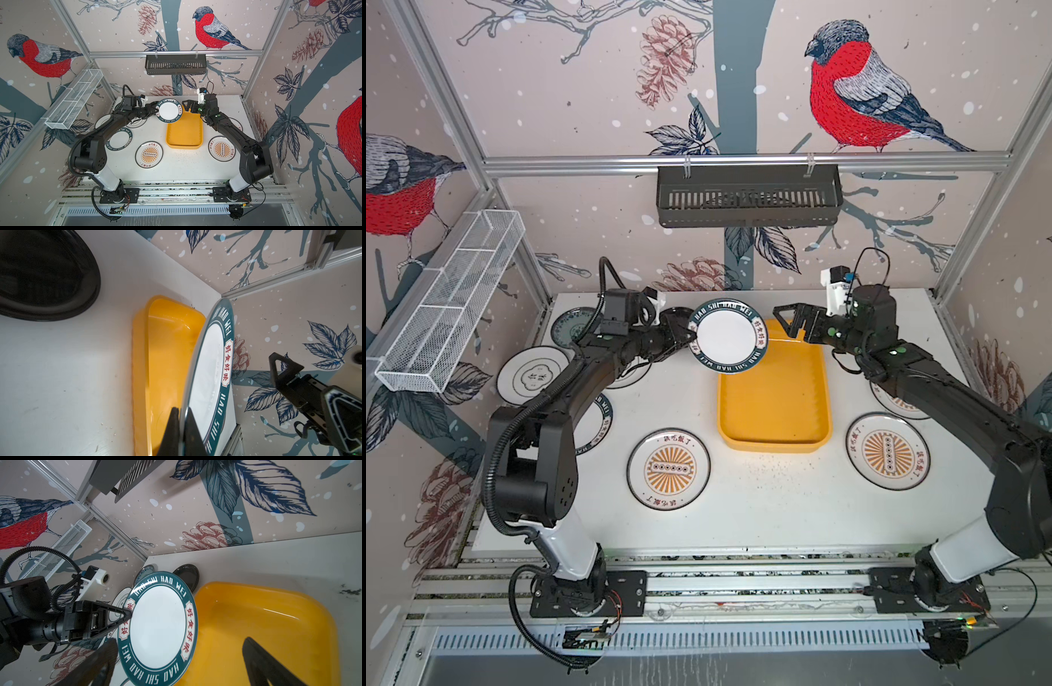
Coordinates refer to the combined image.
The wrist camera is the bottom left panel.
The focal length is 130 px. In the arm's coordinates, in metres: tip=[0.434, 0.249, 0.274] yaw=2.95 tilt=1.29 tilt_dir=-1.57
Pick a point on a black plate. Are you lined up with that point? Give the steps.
Black plate: at (187, 575)
Going straight down, the gripper lands at: (251, 680)
Error right in the picture ≈ -0.125 m
Error up in the picture ≈ 0.314 m
Picture right, in the arm's axes = (cos(yaw), sin(yaw)) = (cos(2.95), sin(2.95)) = (-0.982, 0.190)
Picture up, in the arm's axes = (-sin(yaw), cos(yaw)) = (-0.190, -0.982)
Move = error right * picture right + error up * picture up = -0.125 * (-0.982, 0.190) + 0.314 * (-0.190, -0.982) = (0.063, -0.332) m
Goal = tip + move = (0.434, 0.249) + (0.063, -0.332) = (0.497, -0.083) m
Distance to move = sqrt(0.063^2 + (-0.332)^2) = 0.338 m
Lined up (within 0.02 m)? 0.338 >= 0.02, so no
